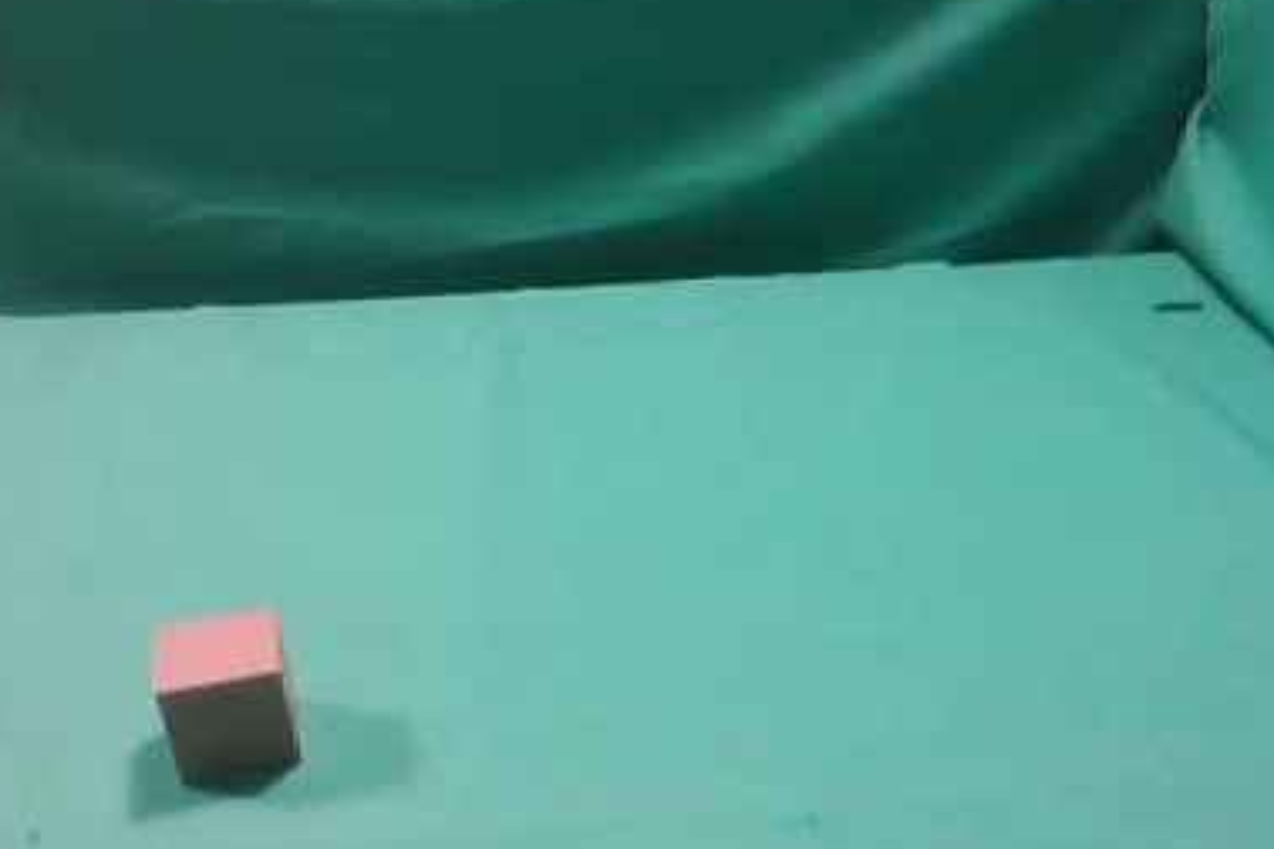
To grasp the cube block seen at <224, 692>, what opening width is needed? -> around 3.1 cm
